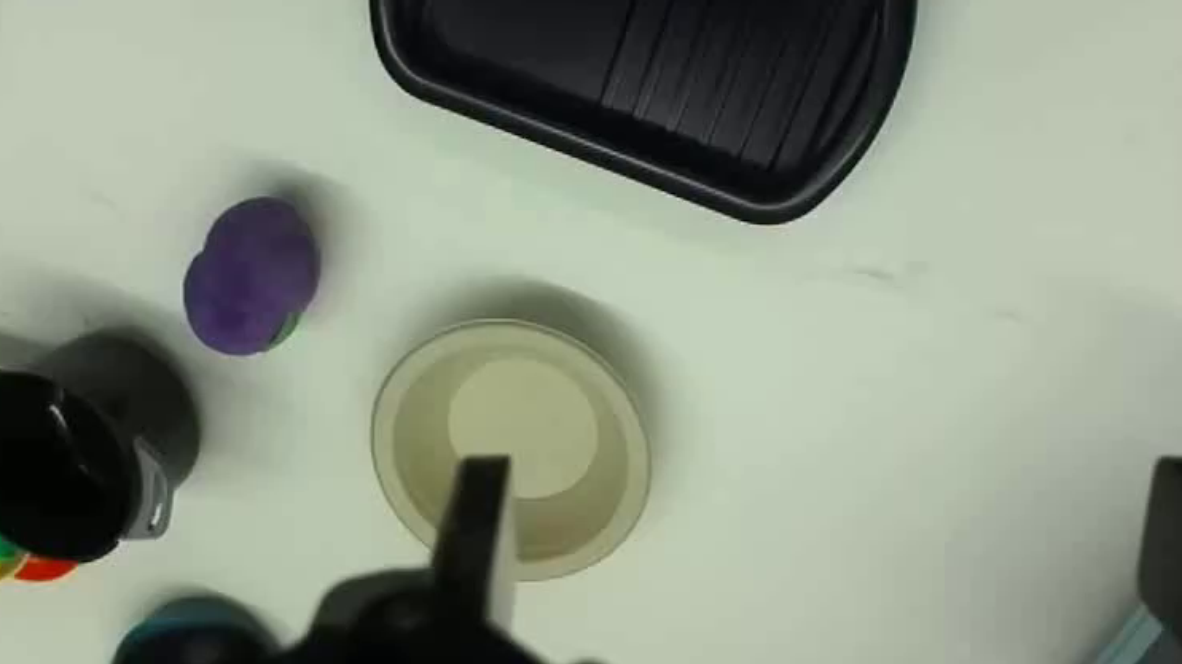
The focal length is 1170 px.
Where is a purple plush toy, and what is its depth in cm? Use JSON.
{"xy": [254, 274], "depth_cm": 59.1}
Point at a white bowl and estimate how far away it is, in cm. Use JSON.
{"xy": [532, 422], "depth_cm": 66.7}
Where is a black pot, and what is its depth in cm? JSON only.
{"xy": [70, 454], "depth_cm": 66.3}
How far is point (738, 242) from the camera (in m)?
0.611
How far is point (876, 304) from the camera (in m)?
0.612
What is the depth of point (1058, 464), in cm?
62.8
